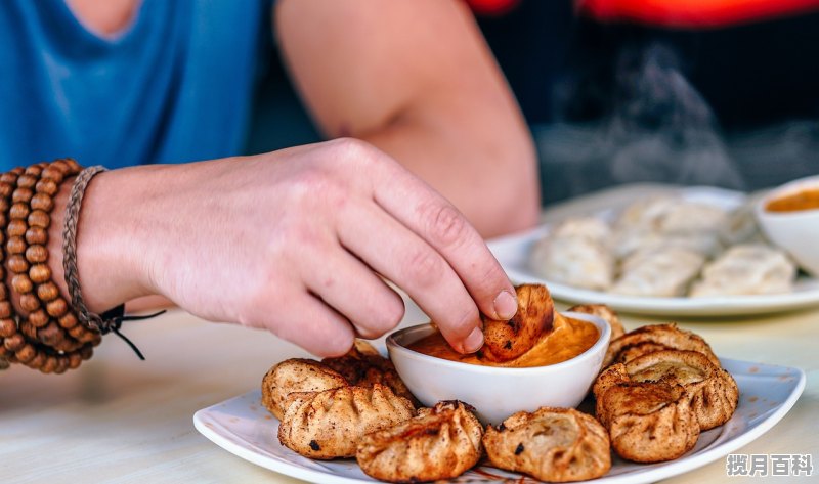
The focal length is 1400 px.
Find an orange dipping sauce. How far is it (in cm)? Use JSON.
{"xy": [539, 355], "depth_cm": 59.0}
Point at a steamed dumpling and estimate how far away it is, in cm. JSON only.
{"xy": [747, 272], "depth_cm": 78.7}
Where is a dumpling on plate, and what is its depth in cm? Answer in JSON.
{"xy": [339, 419], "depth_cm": 55.9}
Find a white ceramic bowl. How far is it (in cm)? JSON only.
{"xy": [498, 380], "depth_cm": 56.4}
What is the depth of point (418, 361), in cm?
58.2
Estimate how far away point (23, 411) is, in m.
0.658
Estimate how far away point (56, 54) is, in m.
0.931
